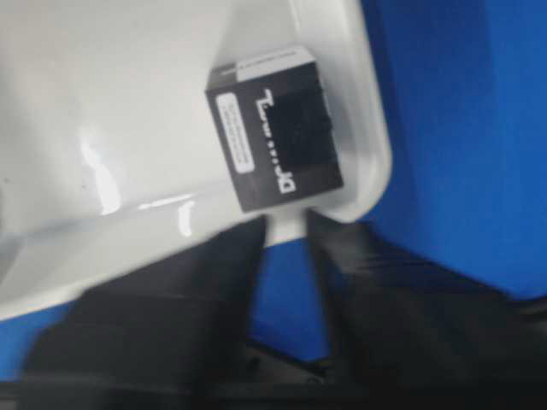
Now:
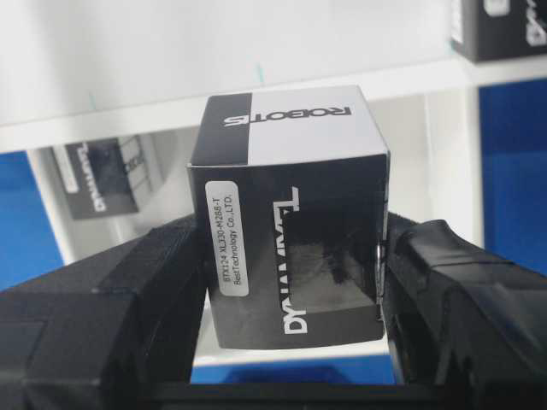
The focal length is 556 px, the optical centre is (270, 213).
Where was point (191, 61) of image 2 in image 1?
out of view
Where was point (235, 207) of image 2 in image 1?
moved
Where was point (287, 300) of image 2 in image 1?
moved
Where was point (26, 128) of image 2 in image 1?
out of view
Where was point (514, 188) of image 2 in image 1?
out of view
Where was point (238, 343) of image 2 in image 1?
moved
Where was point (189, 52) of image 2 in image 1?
out of view
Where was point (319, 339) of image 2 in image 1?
moved
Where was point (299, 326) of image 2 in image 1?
moved
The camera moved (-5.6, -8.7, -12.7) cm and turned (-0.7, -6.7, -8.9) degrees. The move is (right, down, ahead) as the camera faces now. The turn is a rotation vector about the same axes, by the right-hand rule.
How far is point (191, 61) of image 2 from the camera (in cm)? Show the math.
Match in image 1: out of view, so can't triangulate
Estimated depth ≈ 29.5 cm
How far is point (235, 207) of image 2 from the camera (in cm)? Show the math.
Match in image 1: it moved, so can't triangulate
Estimated depth ≈ 13.1 cm
